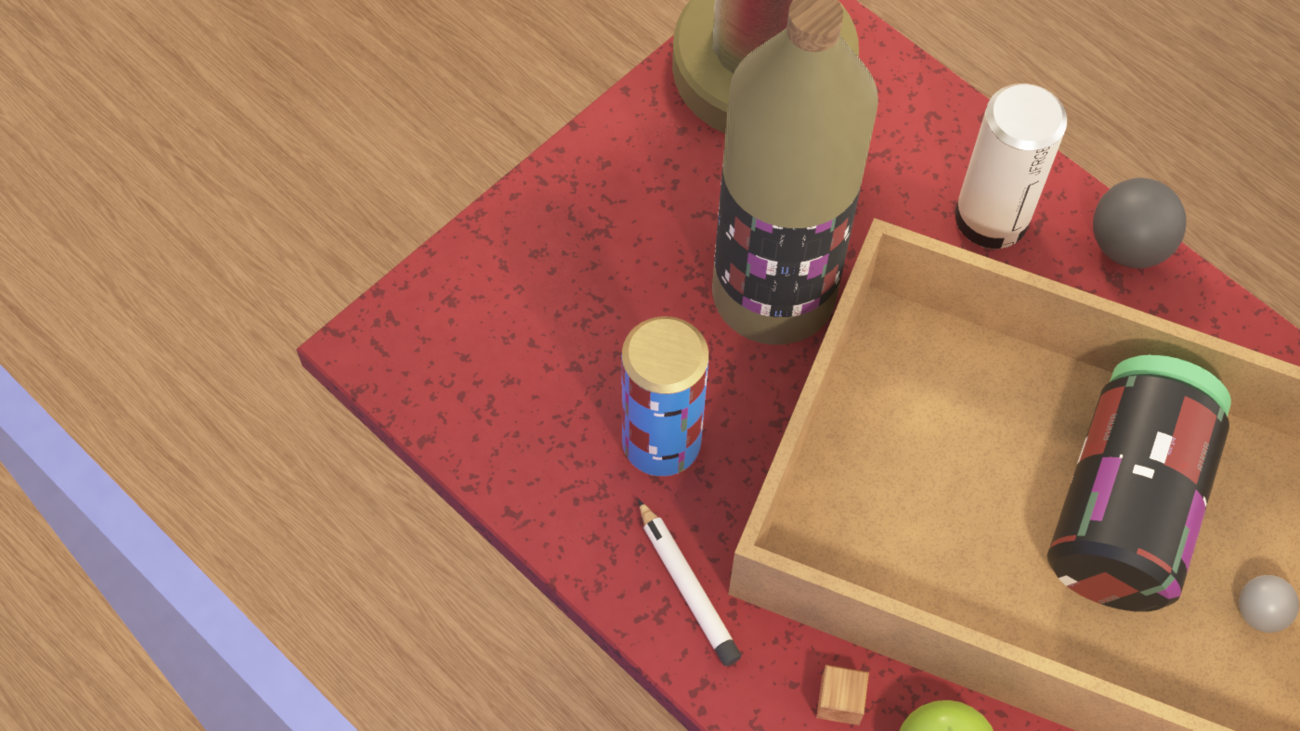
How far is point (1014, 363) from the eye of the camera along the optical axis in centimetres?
124.0

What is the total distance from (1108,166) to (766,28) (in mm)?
1258

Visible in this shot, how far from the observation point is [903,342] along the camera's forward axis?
49.06 inches

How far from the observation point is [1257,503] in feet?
3.919

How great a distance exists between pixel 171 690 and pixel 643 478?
1049 mm

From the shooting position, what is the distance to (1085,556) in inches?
43.47

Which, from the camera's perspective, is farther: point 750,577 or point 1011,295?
point 1011,295

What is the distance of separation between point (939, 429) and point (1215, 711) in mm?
252

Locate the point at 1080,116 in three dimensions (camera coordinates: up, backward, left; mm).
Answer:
(336, -2424, -581)

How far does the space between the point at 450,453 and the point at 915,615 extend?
1.090ft

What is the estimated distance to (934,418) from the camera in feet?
4.002

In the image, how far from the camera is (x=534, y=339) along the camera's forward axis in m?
1.247

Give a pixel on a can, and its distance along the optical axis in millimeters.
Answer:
(663,395), 1087 millimeters

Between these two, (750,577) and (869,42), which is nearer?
(750,577)

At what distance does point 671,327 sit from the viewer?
1.100 metres

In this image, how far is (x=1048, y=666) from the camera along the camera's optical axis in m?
1.067

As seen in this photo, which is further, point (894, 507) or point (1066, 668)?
point (894, 507)

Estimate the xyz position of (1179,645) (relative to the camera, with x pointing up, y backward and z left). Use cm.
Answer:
(-17.9, -114.9, -33.9)
